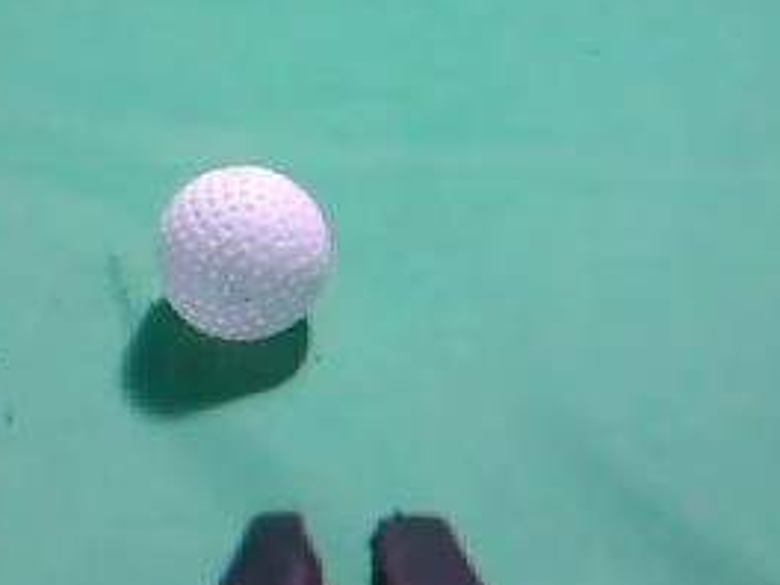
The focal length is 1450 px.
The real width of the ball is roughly 4.0 centimetres.
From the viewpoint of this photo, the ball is 31.9 centimetres away.
